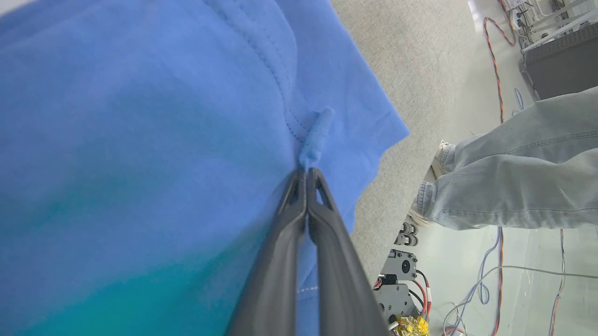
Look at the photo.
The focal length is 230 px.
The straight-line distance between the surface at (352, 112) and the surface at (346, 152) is 1.1in.
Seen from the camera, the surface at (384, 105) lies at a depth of 6.0in.
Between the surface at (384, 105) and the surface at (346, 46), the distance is 1.8in.
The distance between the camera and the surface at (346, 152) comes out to 5.5in.
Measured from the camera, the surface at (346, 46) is 5.6in away.
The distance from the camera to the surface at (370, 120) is 5.9in.
